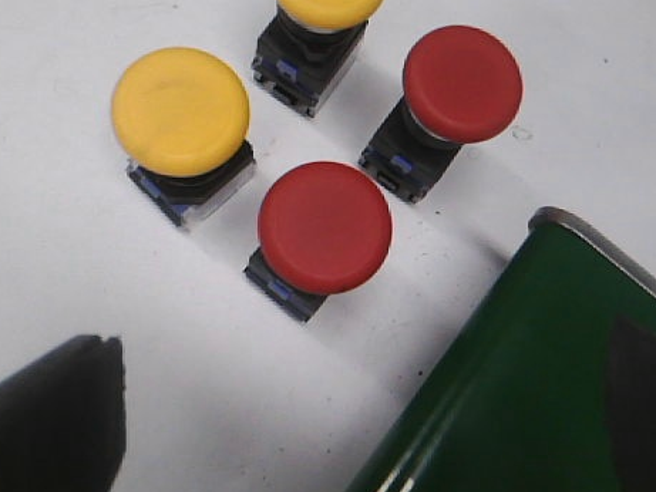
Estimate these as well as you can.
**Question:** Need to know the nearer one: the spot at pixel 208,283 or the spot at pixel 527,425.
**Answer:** the spot at pixel 527,425

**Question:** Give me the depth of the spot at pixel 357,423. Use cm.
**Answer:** 26.1 cm

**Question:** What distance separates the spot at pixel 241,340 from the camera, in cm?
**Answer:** 26.2 cm

